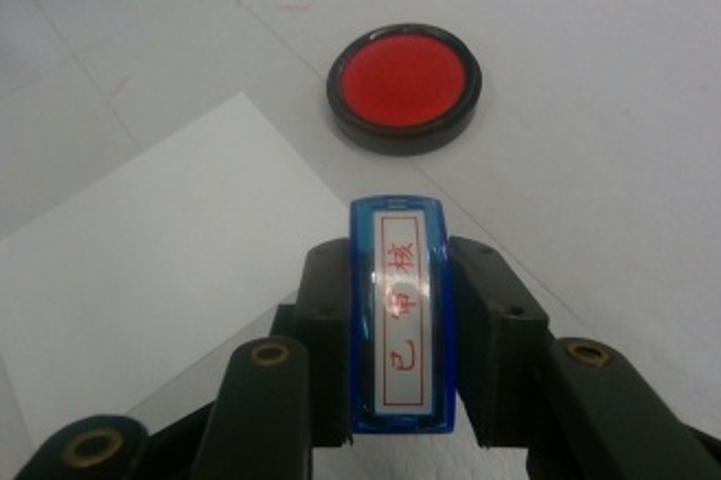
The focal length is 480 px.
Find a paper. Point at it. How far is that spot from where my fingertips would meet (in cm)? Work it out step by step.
Where the fingertips would meet: at (394, 279), depth ≈ 11.2 cm
Paper: at (145, 268), depth ≈ 20.1 cm
Ahead = object depth - fingertip depth = 20.1 - 11.2 = 8.9 cm
Right of the fingertips ≈ -9.8 cm
Down from the fingertips ≈ 0.1 cm
Total distance = √(ahead² + right² + down²) = √(8.9² + (-9.8)² + 0.1²) = 13.2 cm
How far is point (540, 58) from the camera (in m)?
0.227
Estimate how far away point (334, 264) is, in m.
0.096
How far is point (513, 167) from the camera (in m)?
0.202
